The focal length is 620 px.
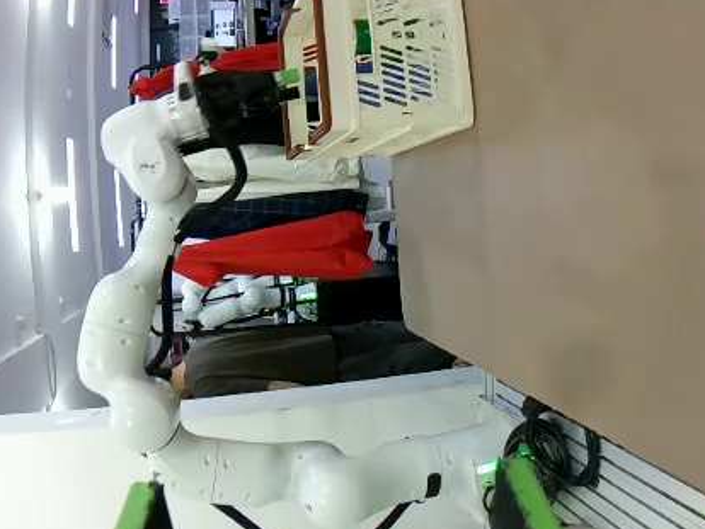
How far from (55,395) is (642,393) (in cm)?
468.4

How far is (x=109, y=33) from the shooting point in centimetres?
564.9

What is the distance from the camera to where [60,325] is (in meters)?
4.608

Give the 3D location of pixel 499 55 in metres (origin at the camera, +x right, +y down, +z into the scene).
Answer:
(0.179, -0.256, 0.706)

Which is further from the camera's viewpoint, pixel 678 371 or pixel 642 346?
pixel 642 346

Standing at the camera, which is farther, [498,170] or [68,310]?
[68,310]

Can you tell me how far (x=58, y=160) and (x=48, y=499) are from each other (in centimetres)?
355.9

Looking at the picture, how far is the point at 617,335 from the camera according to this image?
1.779 ft

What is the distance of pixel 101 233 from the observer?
593.5 centimetres

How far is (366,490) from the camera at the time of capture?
0.942 m

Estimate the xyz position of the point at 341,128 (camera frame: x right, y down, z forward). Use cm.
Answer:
(-1.4, -17.0, 75.2)

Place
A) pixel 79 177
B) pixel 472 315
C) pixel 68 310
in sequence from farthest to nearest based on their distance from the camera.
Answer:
pixel 79 177
pixel 68 310
pixel 472 315

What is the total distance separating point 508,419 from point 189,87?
78.8 centimetres

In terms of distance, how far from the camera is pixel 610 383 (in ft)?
1.819

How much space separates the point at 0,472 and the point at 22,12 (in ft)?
11.096

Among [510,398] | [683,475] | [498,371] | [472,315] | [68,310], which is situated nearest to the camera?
[683,475]

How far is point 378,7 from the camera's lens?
0.759m

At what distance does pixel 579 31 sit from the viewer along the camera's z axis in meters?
0.543

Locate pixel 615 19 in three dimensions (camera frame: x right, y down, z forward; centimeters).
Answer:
(23.6, -22.3, 48.8)

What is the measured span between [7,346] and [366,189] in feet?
8.736

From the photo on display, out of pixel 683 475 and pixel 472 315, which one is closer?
pixel 683 475

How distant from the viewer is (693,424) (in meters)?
0.438

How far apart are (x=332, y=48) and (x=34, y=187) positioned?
4.084 metres
